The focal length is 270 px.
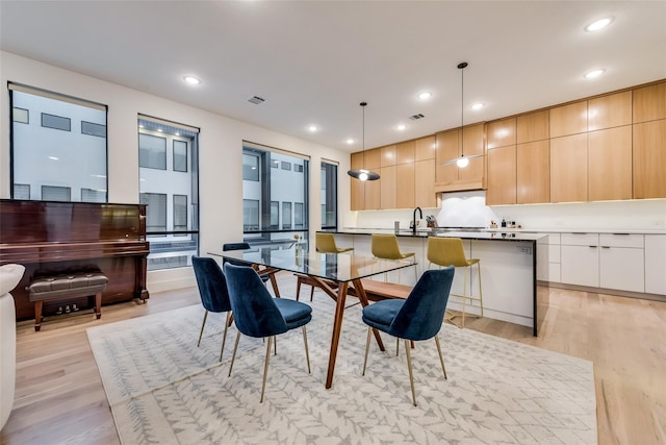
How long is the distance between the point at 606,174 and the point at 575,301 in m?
2.00

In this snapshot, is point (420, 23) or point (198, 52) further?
point (198, 52)

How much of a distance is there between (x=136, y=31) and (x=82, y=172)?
2.05 m

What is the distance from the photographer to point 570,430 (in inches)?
55.7

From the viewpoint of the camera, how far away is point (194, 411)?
61.9 inches

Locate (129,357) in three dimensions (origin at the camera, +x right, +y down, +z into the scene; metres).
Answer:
(-1.65, 1.10, 2.17)

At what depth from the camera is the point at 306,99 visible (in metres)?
4.16

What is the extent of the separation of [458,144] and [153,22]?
5.12 m

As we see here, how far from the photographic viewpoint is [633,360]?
2145mm

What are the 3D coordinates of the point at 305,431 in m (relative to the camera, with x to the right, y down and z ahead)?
(-0.15, 1.10, 1.41)

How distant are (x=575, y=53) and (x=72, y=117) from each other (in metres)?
6.12

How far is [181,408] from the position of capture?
160cm

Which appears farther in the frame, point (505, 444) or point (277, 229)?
point (277, 229)

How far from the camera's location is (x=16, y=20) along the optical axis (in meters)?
2.49

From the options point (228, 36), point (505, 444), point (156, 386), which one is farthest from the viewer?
point (228, 36)

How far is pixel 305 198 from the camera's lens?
253 inches

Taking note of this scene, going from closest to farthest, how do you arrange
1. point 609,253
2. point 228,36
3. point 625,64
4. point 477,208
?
point 228,36
point 625,64
point 609,253
point 477,208

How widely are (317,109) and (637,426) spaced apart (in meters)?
4.73

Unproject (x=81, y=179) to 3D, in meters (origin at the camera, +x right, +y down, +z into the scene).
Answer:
(-3.32, -0.56, 3.54)

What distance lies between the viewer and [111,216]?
11.3 ft

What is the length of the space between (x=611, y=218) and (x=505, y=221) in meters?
1.42

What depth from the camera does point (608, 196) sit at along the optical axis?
4000mm

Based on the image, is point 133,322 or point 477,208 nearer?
point 133,322
